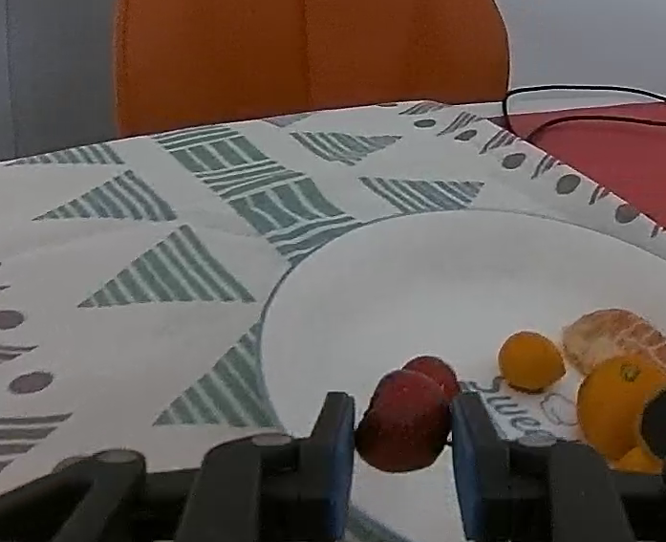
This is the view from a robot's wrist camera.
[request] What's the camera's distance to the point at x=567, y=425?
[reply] 26 centimeters.
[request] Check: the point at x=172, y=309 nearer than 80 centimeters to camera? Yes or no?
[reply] Yes.
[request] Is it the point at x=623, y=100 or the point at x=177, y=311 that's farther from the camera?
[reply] The point at x=623, y=100.
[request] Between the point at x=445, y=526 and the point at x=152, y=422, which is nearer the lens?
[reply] The point at x=445, y=526.
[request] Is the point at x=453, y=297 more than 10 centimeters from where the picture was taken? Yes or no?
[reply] Yes.
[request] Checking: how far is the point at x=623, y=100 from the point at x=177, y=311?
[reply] 54 centimeters.
